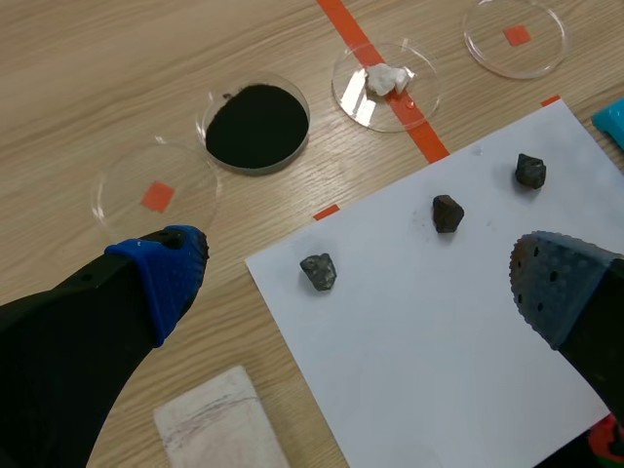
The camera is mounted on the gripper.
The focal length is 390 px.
What's the z-distance of the folded cloth seen at (x=219, y=424) from the camera in cm? Leave out the unit.
Answer: 23.1
Going by depth from the camera, is the spot at (x=451, y=143) the nearer one relative to the spot at (x=282, y=394)? (yes/no)
Answer: no
Measure how far the paper seen at (x=439, y=370) and the folded cloth seen at (x=219, y=424) are from each other. Measure in cm. Leave out the unit.
Answer: 14.5
Depth of the paper seen at (x=439, y=370) from the viewer in cm? Leave out the unit.
Answer: 25.7
Judging from the image, how far is the spot at (x=7, y=253) from the spot at (x=216, y=162) in cm? Leave out the unit.
Answer: 16.3
Distance from the spot at (x=282, y=394) to the spot at (x=57, y=80) in cm? Leave out the unit.
Answer: 30.9
What's the camera's distance to the spot at (x=7, y=253) in cm? Leave out the unit.
Answer: 27.2
